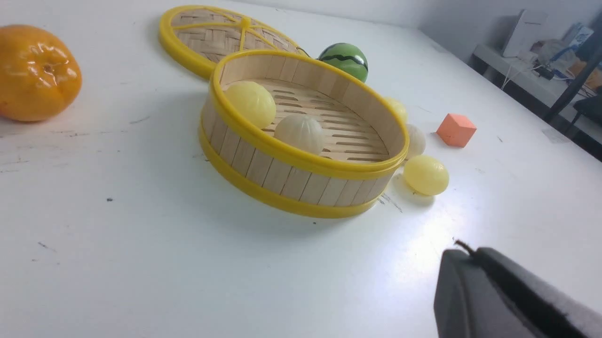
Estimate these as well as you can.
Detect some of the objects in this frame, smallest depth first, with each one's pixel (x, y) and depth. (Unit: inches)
1. orange persimmon: [40, 77]; 13.4 in
2. white ball: [303, 132]; 16.0 in
3. yellow ball: [251, 100]; 16.5 in
4. yellow ball: [425, 174]; 19.3 in
5. bamboo steamer basket: [366, 141]; 19.7 in
6. white ball: [416, 147]; 21.3 in
7. woven bamboo steamer lid: [197, 37]; 22.2 in
8. yellow ball: [397, 106]; 23.3 in
9. orange cube: [455, 130]; 24.7 in

